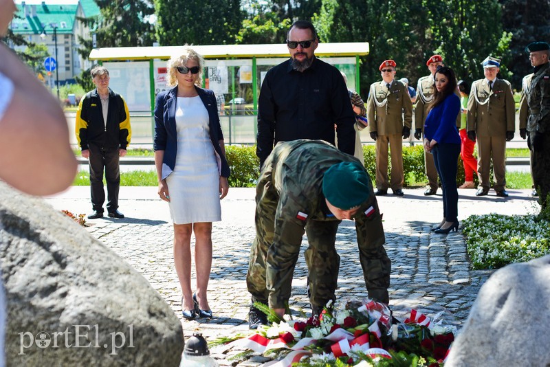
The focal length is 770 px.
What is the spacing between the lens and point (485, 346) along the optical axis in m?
2.51

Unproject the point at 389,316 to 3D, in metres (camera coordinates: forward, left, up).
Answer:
(4.76, -0.71, -0.82)

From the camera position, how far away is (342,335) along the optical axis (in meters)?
4.61

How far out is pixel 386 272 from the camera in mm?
4766

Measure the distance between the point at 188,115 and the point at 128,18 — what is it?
50.8 m

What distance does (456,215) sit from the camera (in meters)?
9.52

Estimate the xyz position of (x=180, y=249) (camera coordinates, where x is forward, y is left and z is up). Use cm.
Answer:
(605, 74, -52)

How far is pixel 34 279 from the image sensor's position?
2562 millimetres

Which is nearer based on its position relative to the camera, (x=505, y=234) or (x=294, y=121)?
(x=294, y=121)

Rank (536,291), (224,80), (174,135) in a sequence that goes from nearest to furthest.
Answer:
(536,291) < (174,135) < (224,80)

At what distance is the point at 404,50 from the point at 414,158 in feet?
70.7

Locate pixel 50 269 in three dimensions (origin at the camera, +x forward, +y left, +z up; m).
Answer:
(2.63, 0.77, -0.29)

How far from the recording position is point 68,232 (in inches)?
114

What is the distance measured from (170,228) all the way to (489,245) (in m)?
4.42

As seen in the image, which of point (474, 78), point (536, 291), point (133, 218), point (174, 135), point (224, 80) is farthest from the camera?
point (474, 78)

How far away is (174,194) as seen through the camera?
5.95m

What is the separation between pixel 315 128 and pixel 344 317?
6.59 feet

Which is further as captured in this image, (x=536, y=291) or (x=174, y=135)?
(x=174, y=135)

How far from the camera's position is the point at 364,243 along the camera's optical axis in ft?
15.5

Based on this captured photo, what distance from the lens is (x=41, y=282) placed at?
2.58m

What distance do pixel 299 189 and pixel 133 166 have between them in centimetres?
1688

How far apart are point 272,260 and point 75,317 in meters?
2.29

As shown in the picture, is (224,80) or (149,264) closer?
(149,264)
